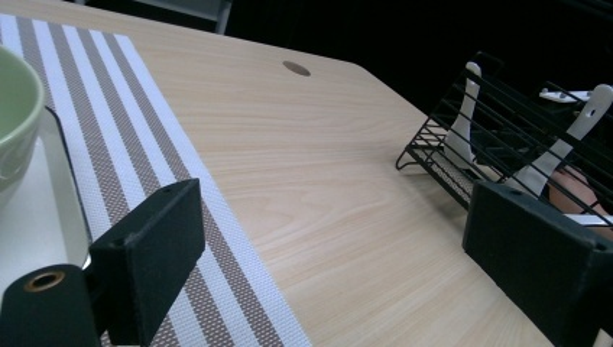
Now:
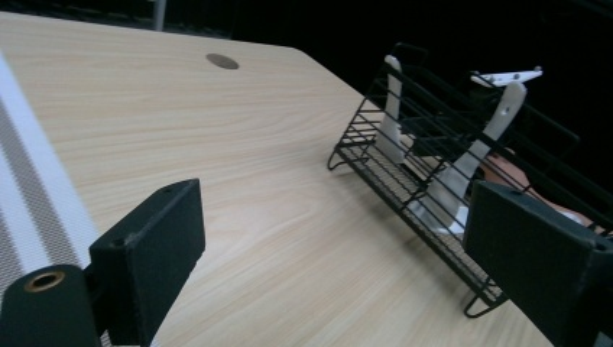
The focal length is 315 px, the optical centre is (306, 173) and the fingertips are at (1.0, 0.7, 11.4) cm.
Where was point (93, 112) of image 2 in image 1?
[201, 96]
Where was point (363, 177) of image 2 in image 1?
[434, 175]
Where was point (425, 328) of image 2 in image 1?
[499, 316]
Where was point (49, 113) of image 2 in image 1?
[171, 94]
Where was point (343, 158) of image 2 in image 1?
[413, 157]
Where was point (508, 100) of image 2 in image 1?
[594, 103]
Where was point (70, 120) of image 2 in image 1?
[186, 101]
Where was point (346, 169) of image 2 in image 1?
[412, 171]
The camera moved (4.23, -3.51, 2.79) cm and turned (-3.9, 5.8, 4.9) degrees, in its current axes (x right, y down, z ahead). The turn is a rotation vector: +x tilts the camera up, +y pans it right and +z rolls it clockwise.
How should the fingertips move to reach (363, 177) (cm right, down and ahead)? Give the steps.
Same point in image 1: (434, 175)
Lens distortion: small
Corrected for the turn = (434, 175) rotated by (3.9, -5.8, -4.9) degrees = (397, 145)
Shift in x = 397 - 363 = 34 px
Pixels from centre = 397 - 306 = 91 px
Depth = (focal length * move right - pixels from centre * move ahead) / shift = (315 * 4.23 - 91 * 2.79) / 34 = (1332.45 - 253.89) / 34 = 1078.56 / 34 = 31.7 cm
Right of the camera = (x - centre x) * depth / focal length = (363 - 306) * 31.7 / 315 = 5.7 cm
Down from the camera = (y - centre y) * depth / focal length = (177 - 173) * 31.7 / 315 = 0.4 cm
From the fingertips = (right, down, depth) - fingertips = (5.7, 0.4, 31.7) - (1.0, 0.7, 11.4) = (4.7, -0.3, 20.3) cm
Between the fingers? no
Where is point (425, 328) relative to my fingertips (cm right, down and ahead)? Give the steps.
Same point in image 1: (499, 316)
Lens distortion: small
Corrected for the turn = (499, 316) rotated by (3.9, -5.8, -4.9) degrees = (463, 270)
Shift in y = 270 - 328 = -58 px
Pixels from centre = 270 - 173 = 97 px
Depth = (focal length * move down - pixels from centre * move ahead) / shift = (315 * (-3.51) - 97 * 2.79) / (-58) = (-1105.65 - 270.63) / (-58) = -1376.28 / (-58) = 23.7 cm
Right of the camera = (x - centre x) * depth / focal length = (425 - 306) * 23.7 / 315 = 9.0 cm
Down from the camera = (y - centre y) * depth / focal length = (328 - 173) * 23.7 / 315 = 11.7 cm
From the fingertips = (right, down, depth) - fingertips = (9.0, 11.7, 23.7) - (1.0, 0.7, 11.4) = (8.0, 11.0, 12.3) cm
Between the fingers? no
